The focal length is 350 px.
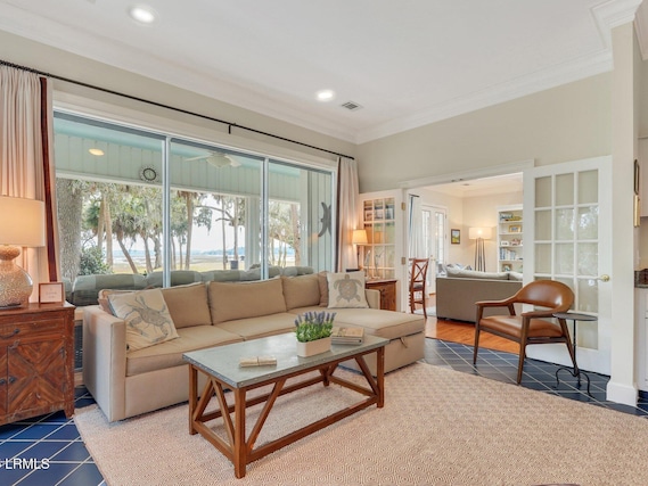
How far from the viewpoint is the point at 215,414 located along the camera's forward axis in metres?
2.17

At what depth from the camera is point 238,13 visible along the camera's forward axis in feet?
8.69

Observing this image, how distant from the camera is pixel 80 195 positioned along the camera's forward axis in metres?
3.15

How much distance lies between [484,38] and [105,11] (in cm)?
300

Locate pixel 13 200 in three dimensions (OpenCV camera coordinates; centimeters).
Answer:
(-199, -27, 225)

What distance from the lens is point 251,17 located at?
8.87 ft

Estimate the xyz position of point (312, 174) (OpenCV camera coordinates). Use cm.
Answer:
(-17, -99, 510)

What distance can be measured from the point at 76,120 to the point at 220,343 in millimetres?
2306

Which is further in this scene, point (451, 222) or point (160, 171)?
point (451, 222)

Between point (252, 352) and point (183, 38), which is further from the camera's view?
point (183, 38)

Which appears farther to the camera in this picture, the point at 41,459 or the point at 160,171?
the point at 160,171

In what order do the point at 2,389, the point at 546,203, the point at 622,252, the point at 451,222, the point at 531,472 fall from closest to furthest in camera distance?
the point at 531,472 < the point at 2,389 < the point at 622,252 < the point at 546,203 < the point at 451,222

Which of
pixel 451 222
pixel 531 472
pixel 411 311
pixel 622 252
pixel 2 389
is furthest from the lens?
pixel 451 222

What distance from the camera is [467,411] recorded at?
8.01 feet

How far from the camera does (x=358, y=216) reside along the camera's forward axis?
5.36 meters

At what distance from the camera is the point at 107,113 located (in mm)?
3084

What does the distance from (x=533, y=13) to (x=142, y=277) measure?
405 centimetres

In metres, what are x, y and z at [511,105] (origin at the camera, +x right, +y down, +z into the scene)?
(2.04, -1.50, 3.84)

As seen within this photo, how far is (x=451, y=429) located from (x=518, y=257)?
299 inches

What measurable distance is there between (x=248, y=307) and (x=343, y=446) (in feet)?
5.91

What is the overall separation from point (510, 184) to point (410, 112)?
16.4 feet

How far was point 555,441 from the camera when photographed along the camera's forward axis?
206 centimetres

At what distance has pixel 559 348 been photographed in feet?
11.2
